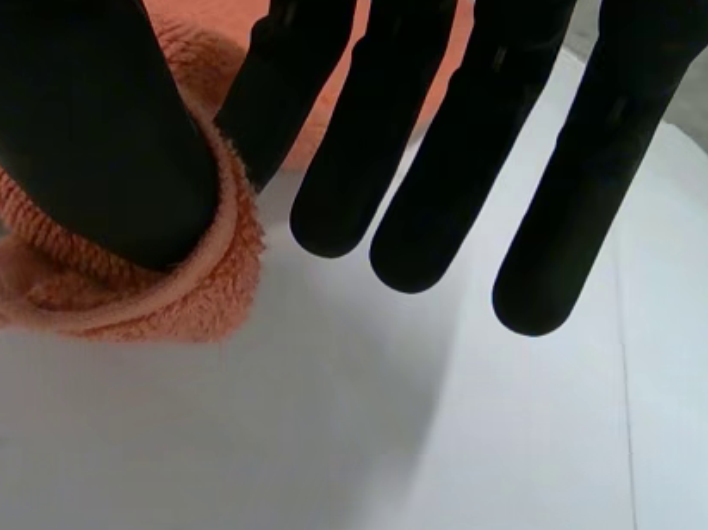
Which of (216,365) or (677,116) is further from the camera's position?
(677,116)

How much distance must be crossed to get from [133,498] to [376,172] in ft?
0.27

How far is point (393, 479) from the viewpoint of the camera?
17.2cm

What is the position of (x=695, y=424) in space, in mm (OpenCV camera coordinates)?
(136, 64, 271)

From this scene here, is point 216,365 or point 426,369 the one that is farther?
point 426,369

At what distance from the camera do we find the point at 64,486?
5.06 inches

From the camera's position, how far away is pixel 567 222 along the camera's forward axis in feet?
0.39

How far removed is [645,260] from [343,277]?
208 millimetres

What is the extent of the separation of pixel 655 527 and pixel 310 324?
12.8cm

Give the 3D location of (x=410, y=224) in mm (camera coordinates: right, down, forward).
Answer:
(11, -8, 132)

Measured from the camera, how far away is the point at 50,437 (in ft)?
0.44

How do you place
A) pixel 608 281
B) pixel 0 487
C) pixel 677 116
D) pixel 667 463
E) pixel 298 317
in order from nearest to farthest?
pixel 0 487 → pixel 298 317 → pixel 667 463 → pixel 608 281 → pixel 677 116

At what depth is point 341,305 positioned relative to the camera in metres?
0.21

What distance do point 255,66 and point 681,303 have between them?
0.28 m

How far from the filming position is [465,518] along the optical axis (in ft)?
0.57

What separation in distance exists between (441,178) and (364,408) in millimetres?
78

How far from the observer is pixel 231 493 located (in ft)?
0.48

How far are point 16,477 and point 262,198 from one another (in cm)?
12.2

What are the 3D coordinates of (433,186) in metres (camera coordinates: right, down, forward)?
(0.015, -0.015, 0.131)

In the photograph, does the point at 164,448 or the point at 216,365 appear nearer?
the point at 164,448

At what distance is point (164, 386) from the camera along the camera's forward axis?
15.6 centimetres

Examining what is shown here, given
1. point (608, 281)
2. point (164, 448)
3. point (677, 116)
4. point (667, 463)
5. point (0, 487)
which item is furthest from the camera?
point (677, 116)

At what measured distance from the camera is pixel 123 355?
0.15 metres
